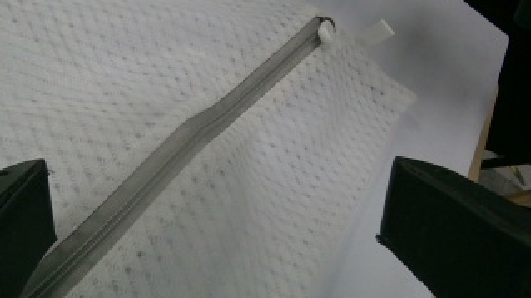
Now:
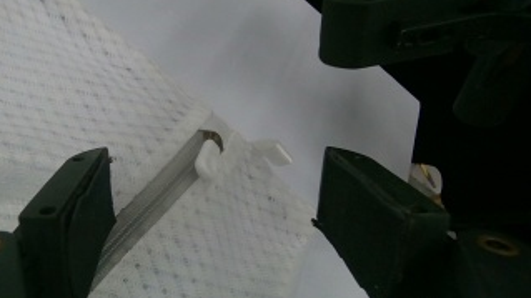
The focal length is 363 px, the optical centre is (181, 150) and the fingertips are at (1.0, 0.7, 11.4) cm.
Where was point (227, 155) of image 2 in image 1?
[338, 36]
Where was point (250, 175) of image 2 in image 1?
[354, 57]
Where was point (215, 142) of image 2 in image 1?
[330, 22]
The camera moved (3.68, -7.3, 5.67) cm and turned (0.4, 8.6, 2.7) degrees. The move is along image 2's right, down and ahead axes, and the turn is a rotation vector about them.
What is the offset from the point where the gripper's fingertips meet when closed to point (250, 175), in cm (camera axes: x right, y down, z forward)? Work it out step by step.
Same point in image 1: (354, 57)
Lens distortion: small
Corrected for the turn = (354, 57) rotated by (-0.4, -8.6, -2.7) degrees = (287, 58)
Disparity in y = 58 - 175 = -117 px
Pixels from centre = 58 - 150 = -92 px
Depth = (focal length * move down - pixels from centre * move ahead) / disparity = (363 * (-7.3) - (-92) * 5.67) / (-117) = (-2649.9 - (-521.64)) / (-117) = -2128.26 / (-117) = 18.2 cm
Right of the camera = (x - centre x) * depth / focal length = (250 - 181) * 18.2 / 363 = 3.5 cm
Down from the camera = (y - centre y) * depth / focal length = (175 - 150) * 18.2 / 363 = 1.3 cm
From the fingertips = (right, down, depth) - fingertips = (3.5, 1.3, 18.2) - (1.0, 0.7, 11.4) = (2.5, 0.6, 6.8) cm
Between the fingers? no
